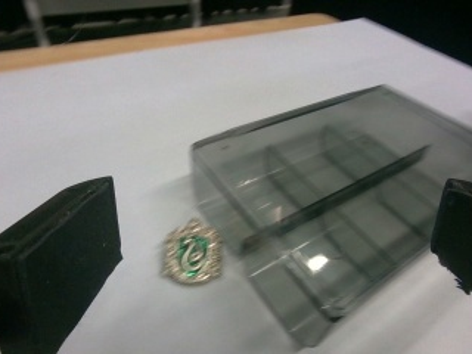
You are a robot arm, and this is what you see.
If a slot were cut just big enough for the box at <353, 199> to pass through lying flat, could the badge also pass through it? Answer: yes
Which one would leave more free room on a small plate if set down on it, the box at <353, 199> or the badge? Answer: the badge
